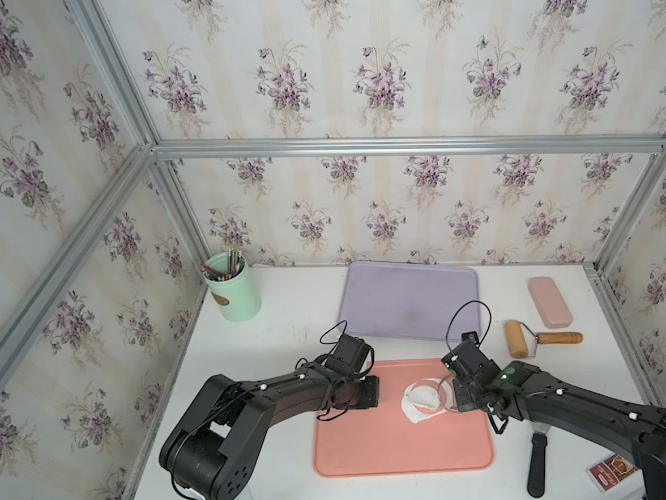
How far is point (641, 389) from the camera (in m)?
1.002
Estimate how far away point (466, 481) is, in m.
0.838
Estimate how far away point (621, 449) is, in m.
0.491
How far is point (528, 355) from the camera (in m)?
1.017
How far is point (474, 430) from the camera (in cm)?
90.4
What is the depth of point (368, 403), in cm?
84.8
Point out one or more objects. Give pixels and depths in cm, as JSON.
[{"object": "wooden dough roller", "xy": [542, 337], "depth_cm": 104.2}, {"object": "pink rectangular case", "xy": [553, 309], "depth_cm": 111.0}]
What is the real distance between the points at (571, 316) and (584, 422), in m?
0.633
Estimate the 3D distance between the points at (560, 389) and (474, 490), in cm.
37.6
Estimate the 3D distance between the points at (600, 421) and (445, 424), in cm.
45.8
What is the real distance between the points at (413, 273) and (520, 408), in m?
0.680
